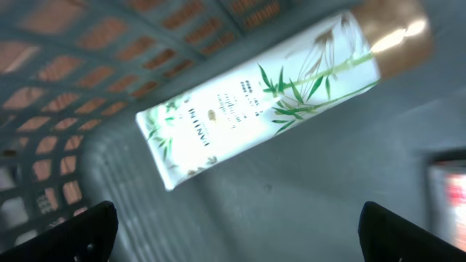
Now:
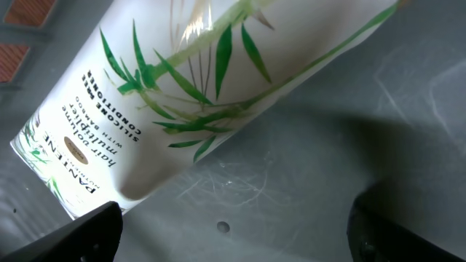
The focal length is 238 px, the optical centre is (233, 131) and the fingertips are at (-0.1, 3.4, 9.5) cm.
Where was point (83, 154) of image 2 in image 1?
[217, 120]
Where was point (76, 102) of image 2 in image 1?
[230, 92]
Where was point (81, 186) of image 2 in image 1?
[200, 141]
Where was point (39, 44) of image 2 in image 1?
[196, 61]
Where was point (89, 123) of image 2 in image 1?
[235, 103]
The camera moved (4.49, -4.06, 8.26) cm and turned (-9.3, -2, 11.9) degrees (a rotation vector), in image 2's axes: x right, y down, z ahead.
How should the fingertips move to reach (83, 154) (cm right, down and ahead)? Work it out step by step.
Same point in image 1: (217, 120)
Lens distortion: small
Without the rotation = (217, 120) rotated by (9.3, 2, -11.9) degrees = (219, 84)
Parallax in x = 219 - 83 = 136 px
Pixels from centre = 219 - 233 = -14 px
Depth = (focal length * move right - pixels from centre * move ahead) / parallax = (238 * 4.49 - (-14) * 8.26) / 136 = (1068.62 - (-115.64)) / 136 = 1184.26 / 136 = 8.7 cm
Right of the camera = (x - centre x) * depth / focal length = (83 - 233) * 8.7 / 238 = -5.5 cm
Down from the camera = (y - centre y) * depth / focal length = (154 - 131) * 8.7 / 238 = 0.8 cm
Offset = (right, down, depth) - fingertips = (-5.5, 0.8, 8.7) - (-0.1, 3.4, 9.5) = (-5.4, -2.6, -0.8) cm
Between the fingers? no
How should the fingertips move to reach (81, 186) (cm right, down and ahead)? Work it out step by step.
Same point in image 1: (200, 141)
Lens distortion: small
Without the rotation = (200, 141) rotated by (9.3, 2, -11.9) degrees = (207, 108)
Parallax in x = 207 - 81 = 126 px
Pixels from centre = 207 - 233 = -26 px
Depth = (focal length * move right - pixels from centre * move ahead) / parallax = (238 * 4.49 - (-26) * 8.26) / 126 = (1068.62 - (-214.76)) / 126 = 1283.38 / 126 = 10.2 cm
Right of the camera = (x - centre x) * depth / focal length = (81 - 233) * 10.2 / 238 = -6.5 cm
Down from the camera = (y - centre y) * depth / focal length = (186 - 131) * 10.2 / 238 = 2.4 cm
Offset = (right, down, depth) - fingertips = (-6.5, 2.4, 10.2) - (-0.1, 3.4, 9.5) = (-6.4, -1.0, 0.7) cm
Between the fingers? no
